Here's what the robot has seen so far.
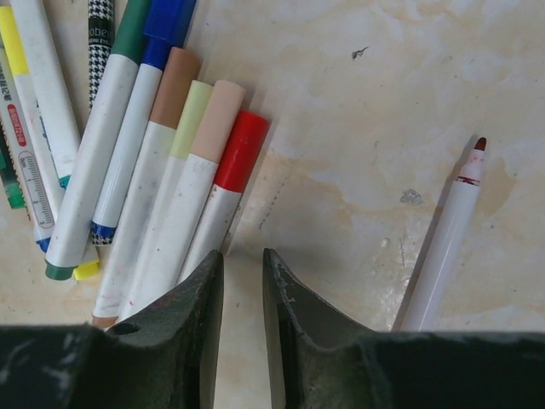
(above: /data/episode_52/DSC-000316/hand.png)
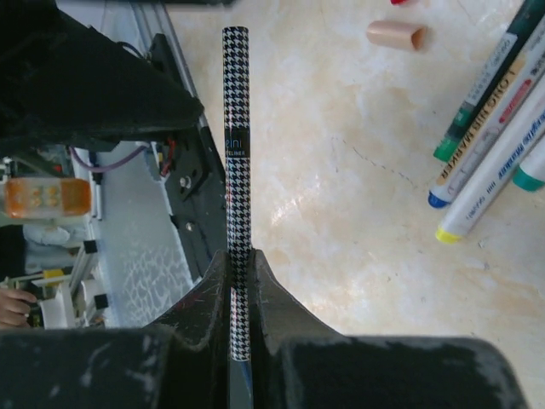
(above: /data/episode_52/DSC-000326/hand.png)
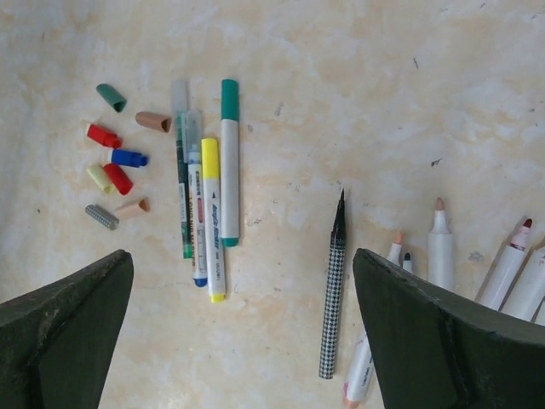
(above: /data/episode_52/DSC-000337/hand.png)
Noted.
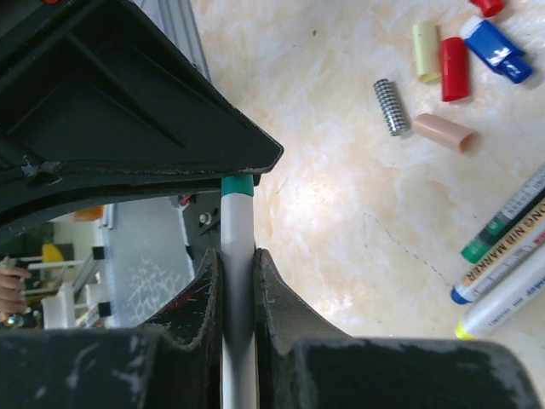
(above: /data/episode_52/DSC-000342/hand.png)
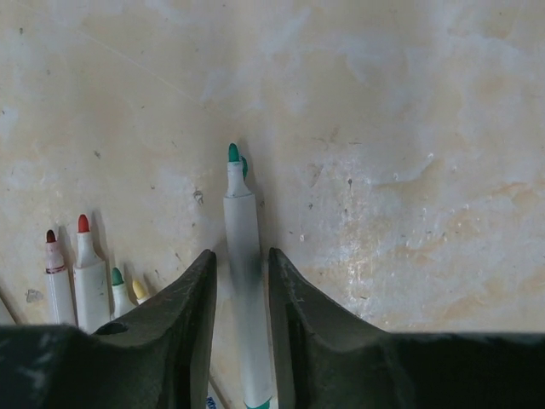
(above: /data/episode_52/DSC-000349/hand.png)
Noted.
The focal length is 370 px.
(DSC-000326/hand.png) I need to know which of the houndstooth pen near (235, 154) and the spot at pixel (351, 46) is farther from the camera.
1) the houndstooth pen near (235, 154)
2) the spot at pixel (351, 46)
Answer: 2
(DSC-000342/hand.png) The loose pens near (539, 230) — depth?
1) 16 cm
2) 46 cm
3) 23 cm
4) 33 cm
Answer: 1
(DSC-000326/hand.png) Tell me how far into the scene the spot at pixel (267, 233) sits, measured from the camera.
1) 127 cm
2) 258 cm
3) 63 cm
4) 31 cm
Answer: 4
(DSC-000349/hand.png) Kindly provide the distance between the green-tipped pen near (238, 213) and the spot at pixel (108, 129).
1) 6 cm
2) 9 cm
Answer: 1
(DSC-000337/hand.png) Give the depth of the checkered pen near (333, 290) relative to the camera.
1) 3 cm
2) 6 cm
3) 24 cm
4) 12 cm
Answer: 3
